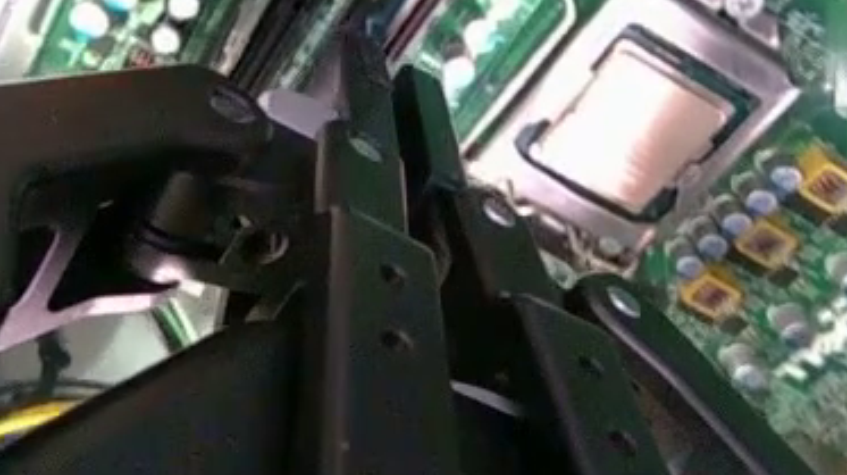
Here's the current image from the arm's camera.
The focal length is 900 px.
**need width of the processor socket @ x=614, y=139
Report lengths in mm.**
57 millimeters

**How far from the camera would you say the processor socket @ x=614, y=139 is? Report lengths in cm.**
19.2 centimeters

